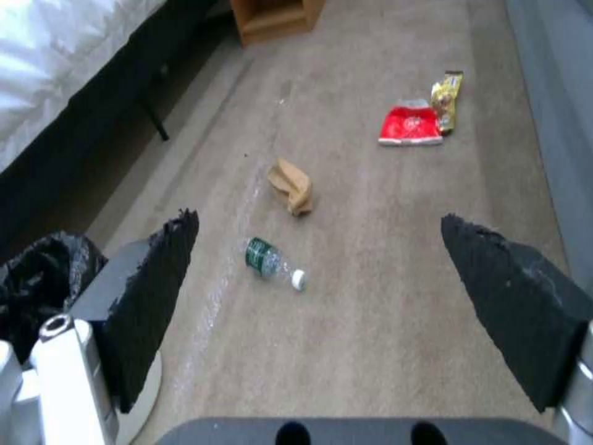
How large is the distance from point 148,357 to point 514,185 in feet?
2.614

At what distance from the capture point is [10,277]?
1.856 ft

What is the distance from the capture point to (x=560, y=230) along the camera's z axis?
57.4cm

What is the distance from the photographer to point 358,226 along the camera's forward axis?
737mm

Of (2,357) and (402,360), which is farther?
(402,360)

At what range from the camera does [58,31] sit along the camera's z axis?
2.766ft

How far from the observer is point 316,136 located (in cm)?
99.6

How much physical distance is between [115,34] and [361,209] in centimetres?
91.8

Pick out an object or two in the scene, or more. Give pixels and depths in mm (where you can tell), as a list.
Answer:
- gold wrapper [447,98]: 879 mm
- brown paper bag [291,185]: 801 mm
- clear bottle [272,263]
- red packet [409,123]: 840 mm

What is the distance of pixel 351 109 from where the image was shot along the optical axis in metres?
1.024

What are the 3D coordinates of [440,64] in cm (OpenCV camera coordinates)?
(49.0, -40.9, 101.8)

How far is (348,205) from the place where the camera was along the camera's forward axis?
0.785m

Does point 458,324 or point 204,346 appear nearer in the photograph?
point 458,324

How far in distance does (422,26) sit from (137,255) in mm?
1380

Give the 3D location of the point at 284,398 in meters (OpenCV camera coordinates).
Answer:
(-0.024, 0.245, 0.562)

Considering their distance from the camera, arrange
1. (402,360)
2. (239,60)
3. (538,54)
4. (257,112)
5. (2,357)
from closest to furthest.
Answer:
(2,357) < (402,360) < (538,54) < (257,112) < (239,60)

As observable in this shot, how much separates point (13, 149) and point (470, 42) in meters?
1.396

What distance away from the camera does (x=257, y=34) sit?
1.611 metres
